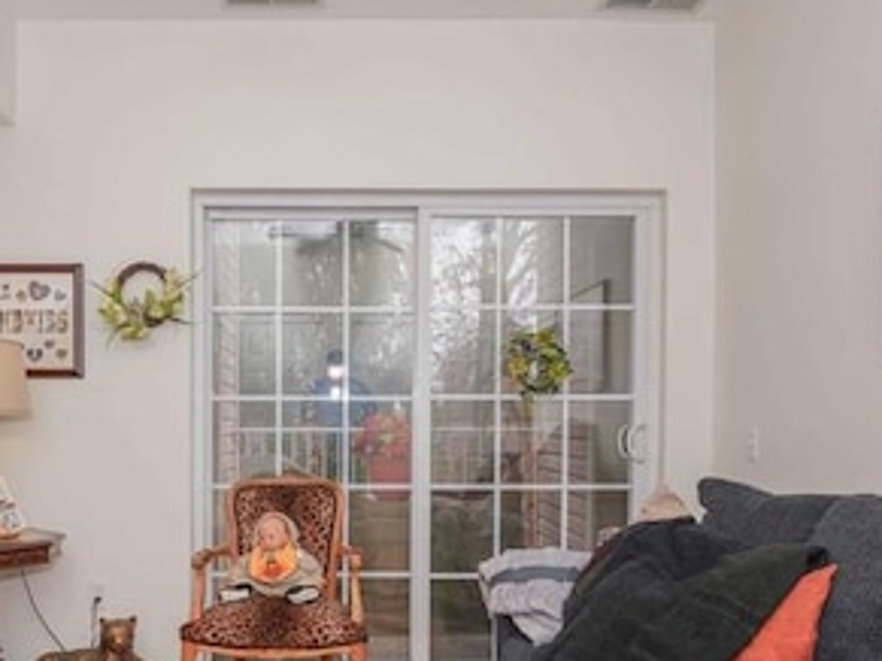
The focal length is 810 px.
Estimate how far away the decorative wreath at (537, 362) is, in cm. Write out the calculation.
Endpoints: (537, 326), (537, 397)
True size ~ 29.6 cm
Size in pixels = 397 - 326 = 71 px
Depth = focal length * true size / size in pixels = 810 * 29.6 / 71 = 337.7 cm
